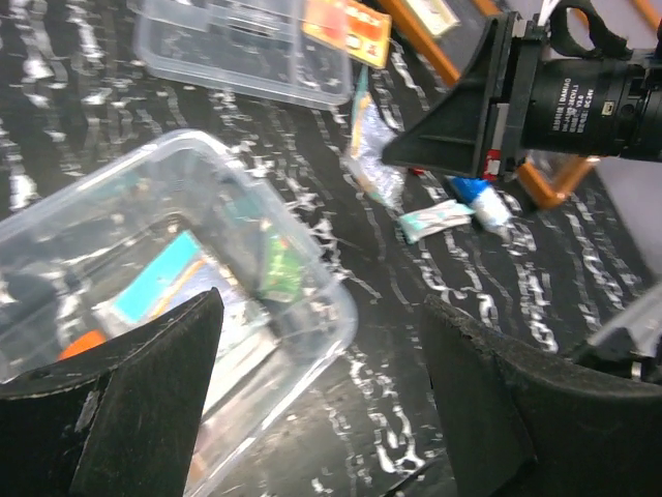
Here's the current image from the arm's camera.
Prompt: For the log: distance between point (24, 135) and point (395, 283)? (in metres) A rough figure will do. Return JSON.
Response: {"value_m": 0.35}

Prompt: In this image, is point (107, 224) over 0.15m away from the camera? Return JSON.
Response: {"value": true}

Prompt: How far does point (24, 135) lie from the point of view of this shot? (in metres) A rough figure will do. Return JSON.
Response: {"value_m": 0.32}

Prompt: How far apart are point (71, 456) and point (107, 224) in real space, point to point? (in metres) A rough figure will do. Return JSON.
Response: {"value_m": 0.30}

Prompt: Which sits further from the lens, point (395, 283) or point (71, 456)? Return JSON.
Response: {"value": "point (395, 283)"}

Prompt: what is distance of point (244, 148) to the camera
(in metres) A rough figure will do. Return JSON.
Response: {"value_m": 0.39}

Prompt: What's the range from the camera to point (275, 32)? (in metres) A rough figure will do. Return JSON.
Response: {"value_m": 0.44}

